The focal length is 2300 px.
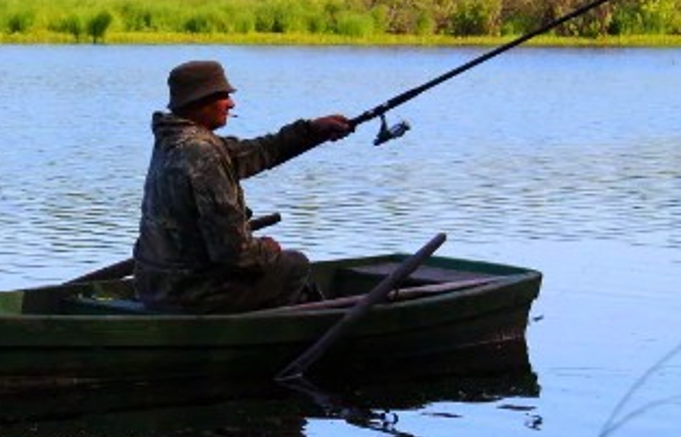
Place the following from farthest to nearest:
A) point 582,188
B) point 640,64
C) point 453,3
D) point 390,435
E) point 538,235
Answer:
point 453,3, point 640,64, point 582,188, point 538,235, point 390,435

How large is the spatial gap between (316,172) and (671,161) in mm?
3496

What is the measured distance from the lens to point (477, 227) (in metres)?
15.5

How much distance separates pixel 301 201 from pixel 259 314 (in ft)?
26.0

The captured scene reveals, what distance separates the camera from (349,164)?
20964 mm

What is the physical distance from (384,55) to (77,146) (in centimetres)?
1917

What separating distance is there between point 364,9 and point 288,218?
110 ft

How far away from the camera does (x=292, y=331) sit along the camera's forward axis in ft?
30.9

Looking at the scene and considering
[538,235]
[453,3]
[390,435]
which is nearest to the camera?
[390,435]

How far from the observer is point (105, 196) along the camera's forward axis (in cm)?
1734

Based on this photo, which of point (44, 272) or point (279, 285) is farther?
point (44, 272)

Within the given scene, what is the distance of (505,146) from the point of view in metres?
22.8

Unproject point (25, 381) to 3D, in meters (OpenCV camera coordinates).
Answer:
(-1.25, 0.65, 9.08)

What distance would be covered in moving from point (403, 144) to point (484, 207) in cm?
633

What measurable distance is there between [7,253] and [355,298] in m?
4.39

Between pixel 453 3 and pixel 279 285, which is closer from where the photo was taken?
pixel 279 285

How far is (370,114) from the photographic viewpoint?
10.1 meters

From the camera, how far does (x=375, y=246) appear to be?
1420cm

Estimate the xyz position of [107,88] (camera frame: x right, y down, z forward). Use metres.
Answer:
(-3.15, -1.77, 30.98)

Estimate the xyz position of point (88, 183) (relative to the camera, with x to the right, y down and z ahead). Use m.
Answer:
(-2.02, -0.28, 18.36)

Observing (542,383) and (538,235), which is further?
(538,235)

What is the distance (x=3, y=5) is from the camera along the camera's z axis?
4605 centimetres

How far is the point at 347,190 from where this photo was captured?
18.2m
